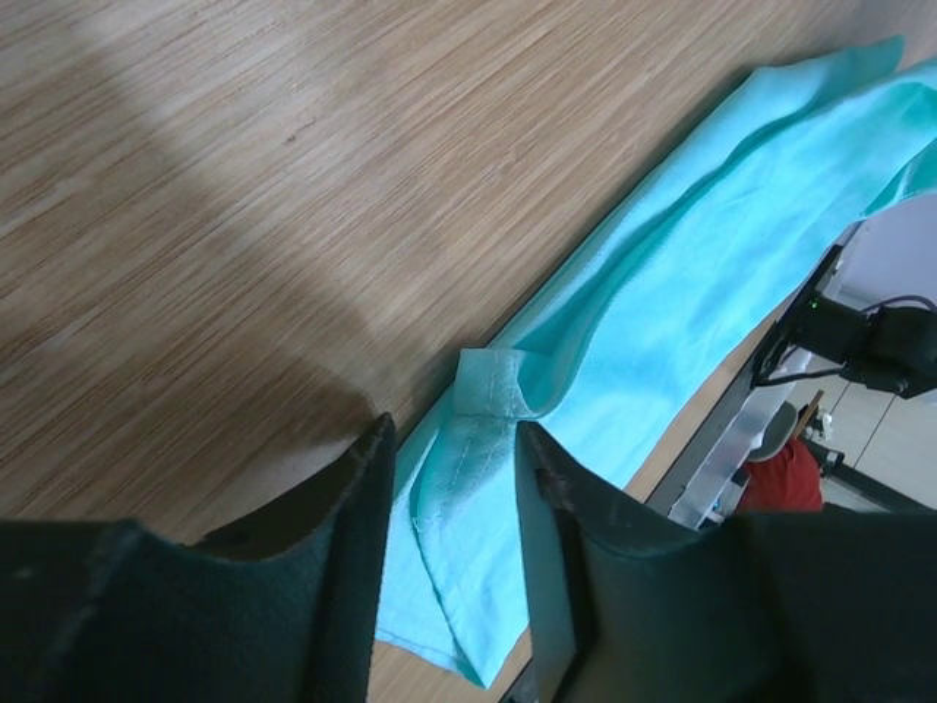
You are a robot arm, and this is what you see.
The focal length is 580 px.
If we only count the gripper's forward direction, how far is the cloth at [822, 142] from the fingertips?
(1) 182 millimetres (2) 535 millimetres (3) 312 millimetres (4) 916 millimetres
(1)
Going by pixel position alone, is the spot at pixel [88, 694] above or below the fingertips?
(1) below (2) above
(1)
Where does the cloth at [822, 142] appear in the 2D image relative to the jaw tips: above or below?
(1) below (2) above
(2)
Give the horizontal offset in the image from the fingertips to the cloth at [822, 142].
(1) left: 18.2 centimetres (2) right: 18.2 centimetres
(2)
